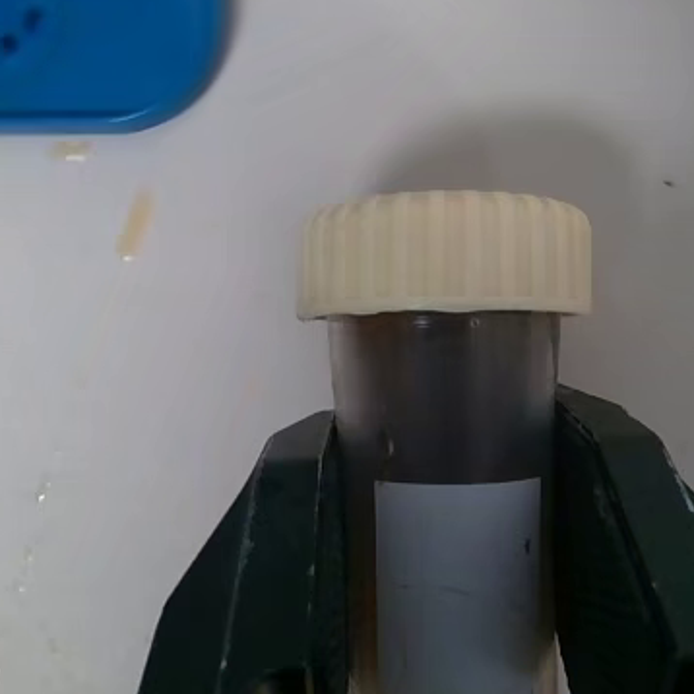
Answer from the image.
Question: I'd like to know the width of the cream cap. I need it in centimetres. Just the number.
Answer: 1.2

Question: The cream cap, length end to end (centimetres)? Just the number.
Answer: 3.2

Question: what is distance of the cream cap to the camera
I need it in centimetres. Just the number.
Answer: 7.6

